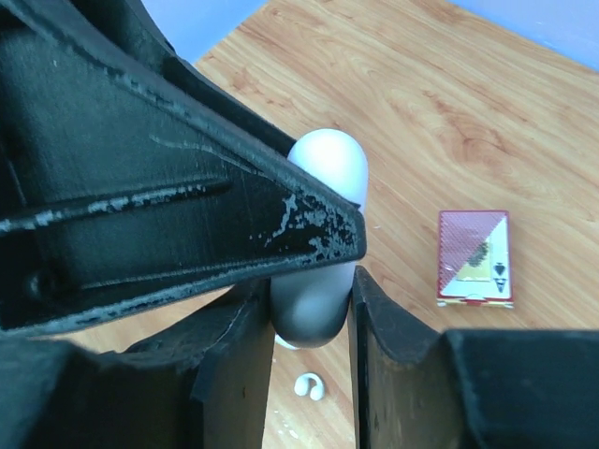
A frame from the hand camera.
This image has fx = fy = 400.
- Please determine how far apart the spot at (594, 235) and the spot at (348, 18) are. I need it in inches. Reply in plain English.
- I get 17.1 in.
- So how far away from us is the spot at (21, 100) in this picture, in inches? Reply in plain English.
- 3.1 in or so.
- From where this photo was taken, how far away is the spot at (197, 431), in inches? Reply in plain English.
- Looks like 2.7 in.
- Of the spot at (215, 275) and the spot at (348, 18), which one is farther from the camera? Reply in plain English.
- The spot at (348, 18) is further away.
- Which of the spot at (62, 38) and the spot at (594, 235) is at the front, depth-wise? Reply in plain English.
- The nearer one is the spot at (62, 38).
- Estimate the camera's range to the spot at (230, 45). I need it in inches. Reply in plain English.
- About 25.2 in from the camera.
